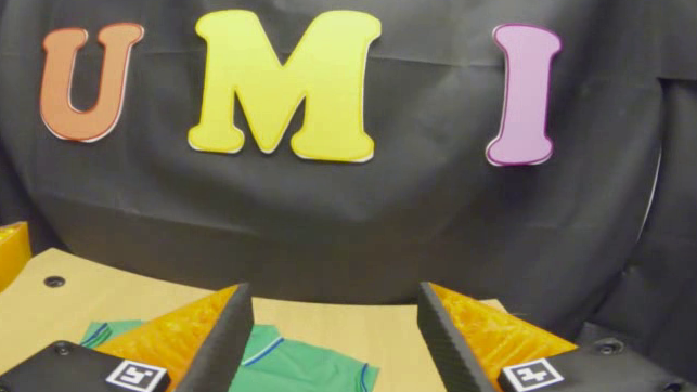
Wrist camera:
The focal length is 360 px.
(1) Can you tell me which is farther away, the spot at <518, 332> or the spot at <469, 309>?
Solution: Between the spot at <518, 332> and the spot at <469, 309>, the greater distance from the camera belongs to the spot at <469, 309>.
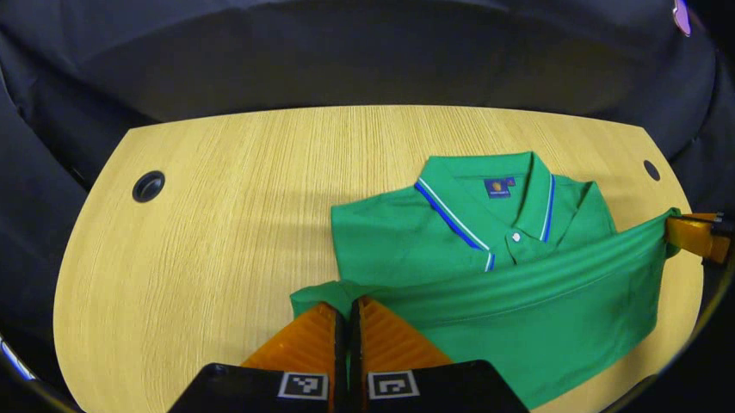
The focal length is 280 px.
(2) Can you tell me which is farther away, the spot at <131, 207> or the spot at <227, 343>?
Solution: Between the spot at <131, 207> and the spot at <227, 343>, the greater distance from the camera belongs to the spot at <131, 207>.
